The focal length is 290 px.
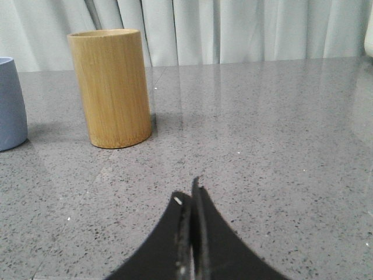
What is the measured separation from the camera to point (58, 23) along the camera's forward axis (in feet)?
2.40

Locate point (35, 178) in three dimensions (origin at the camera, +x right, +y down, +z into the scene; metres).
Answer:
(-0.156, 0.047, 0.301)

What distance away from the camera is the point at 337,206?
9.14 inches

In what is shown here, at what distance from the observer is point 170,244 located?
0.249 ft

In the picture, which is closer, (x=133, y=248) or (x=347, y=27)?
(x=133, y=248)

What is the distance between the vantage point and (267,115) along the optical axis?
415 millimetres

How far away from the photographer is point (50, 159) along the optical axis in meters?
0.34

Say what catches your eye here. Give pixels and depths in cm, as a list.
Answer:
- holder [111, 87]: 31.8 cm

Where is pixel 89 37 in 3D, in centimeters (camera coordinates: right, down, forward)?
(-9.7, -9.8, 29.6)

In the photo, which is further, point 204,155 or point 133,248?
point 204,155

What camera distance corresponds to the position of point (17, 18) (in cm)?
73.5

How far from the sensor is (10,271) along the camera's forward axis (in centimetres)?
19.6

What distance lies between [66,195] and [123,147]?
0.10 metres

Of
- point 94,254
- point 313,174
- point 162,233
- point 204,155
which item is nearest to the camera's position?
point 162,233

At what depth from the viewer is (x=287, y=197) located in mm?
248

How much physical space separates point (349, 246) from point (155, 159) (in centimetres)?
19.6

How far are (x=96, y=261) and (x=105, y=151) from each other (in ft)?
0.54

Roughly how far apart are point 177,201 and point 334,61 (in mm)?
692
